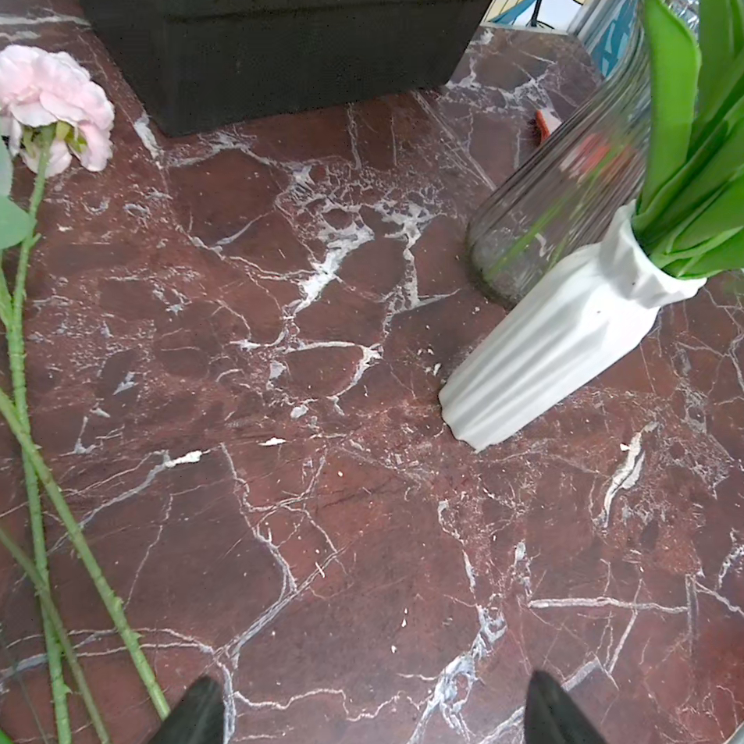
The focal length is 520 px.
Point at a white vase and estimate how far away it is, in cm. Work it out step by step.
Pixel: (584, 318)
Edges: (525, 296), (595, 375)
Apparent size = sqrt((595 - 525)**2 + (375 - 296)**2) = 106 px
Actual size ~ 5.7 cm
Distance from the camera = focal length * actual size / apparent size = 520 * 5.7 / 106 = 28.0 cm
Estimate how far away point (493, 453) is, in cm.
39.6
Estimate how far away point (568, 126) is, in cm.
37.6
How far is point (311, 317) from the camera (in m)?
0.386
